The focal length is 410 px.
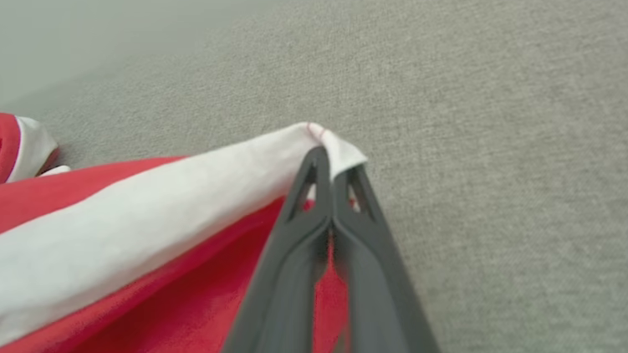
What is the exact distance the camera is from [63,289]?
0.110 metres

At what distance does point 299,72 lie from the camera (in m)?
0.220

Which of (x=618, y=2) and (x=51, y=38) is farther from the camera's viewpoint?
(x=51, y=38)

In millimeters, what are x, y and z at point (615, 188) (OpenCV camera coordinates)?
(86, 4, 112)

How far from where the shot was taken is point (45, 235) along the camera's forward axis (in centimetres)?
11.9

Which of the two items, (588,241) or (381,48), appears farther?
(381,48)

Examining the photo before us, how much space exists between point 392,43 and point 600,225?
13.2 centimetres

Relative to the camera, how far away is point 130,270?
0.360 ft

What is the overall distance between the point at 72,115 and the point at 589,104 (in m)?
0.334

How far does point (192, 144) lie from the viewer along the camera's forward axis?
0.213 m

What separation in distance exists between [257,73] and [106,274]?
158mm

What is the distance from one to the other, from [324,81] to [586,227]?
0.436ft

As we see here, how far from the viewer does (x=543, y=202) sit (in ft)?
0.389

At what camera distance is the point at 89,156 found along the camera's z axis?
0.251 meters

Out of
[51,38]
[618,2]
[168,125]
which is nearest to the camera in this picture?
[618,2]

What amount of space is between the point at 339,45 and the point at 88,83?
10.04 inches

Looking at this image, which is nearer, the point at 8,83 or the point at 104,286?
the point at 104,286

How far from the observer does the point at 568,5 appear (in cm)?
17.1

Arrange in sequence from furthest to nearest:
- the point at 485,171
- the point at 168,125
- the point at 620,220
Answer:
the point at 168,125 → the point at 485,171 → the point at 620,220

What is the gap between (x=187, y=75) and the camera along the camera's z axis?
278 millimetres

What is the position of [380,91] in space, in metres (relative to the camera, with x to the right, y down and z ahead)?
(0.030, -0.038, 0.181)

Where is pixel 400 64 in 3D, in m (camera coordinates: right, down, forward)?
(0.041, -0.053, 0.189)

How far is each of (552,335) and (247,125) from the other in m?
0.153
